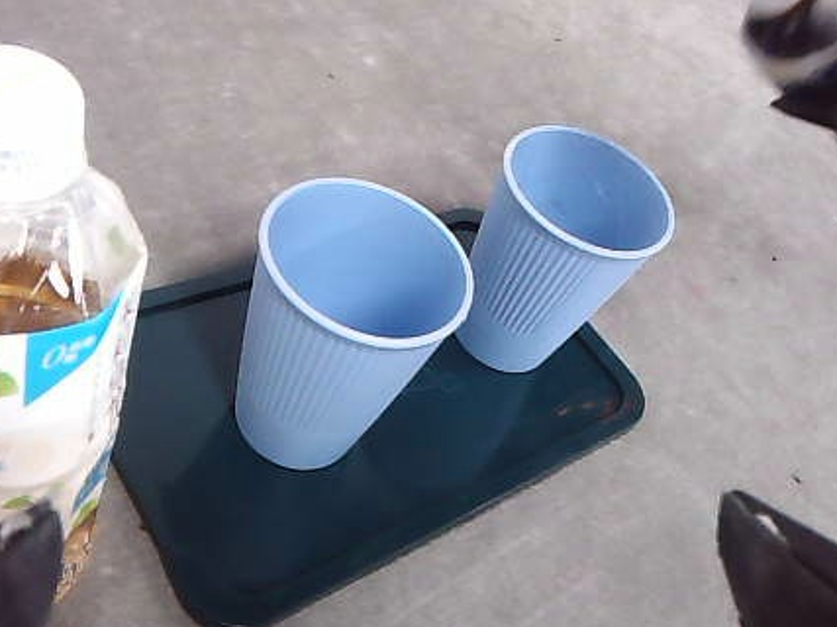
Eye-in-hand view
Input: how far ahead of the gripper tips is the tray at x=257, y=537 along its axis
[A] 2.1in
[B] 8.0in
[C] 4.1in
[D] 1.1in
Output: [B] 8.0in
Input: how much do we shift the wrist sideways to center the fingers on the bottle at x=0, y=253
[A] right 3.3in
[B] left 3.3in
Output: [B] left 3.3in
Input: Along the gripper's forward direction, how far do the fingertips have left to the blue cup at x=363, y=283?
[A] 2.3in
[B] 10.2in
[C] 21.7in
[D] 4.8in
Output: [B] 10.2in
Input: To point the jaws dead-on at the tray, how much should they move horizontally and vertically in the gripper's frame?
[A] left 2.2in; down 5.7in
[B] right 2.2in; down 5.7in
[C] right 2.2in; up 5.7in
[D] left 2.2in; up 5.7in
Output: [A] left 2.2in; down 5.7in
Input: What two moves in the plane perpendicular to the gripper's axis would put the TCP in line with the cap at x=0, y=106?
[A] right 3.1in; up 1.8in
[B] left 3.1in; down 1.8in
[C] left 3.1in; up 1.8in
[D] right 3.1in; down 1.8in
Output: [C] left 3.1in; up 1.8in
